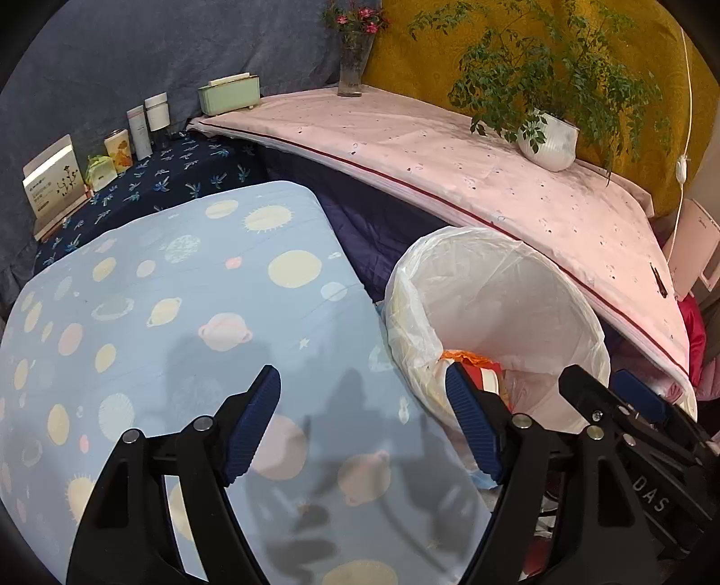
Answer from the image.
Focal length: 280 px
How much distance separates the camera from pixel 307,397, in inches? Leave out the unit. 8
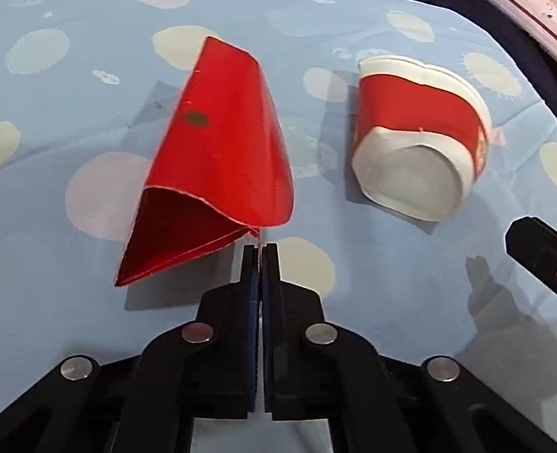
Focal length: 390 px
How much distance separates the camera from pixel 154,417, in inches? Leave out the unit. 2
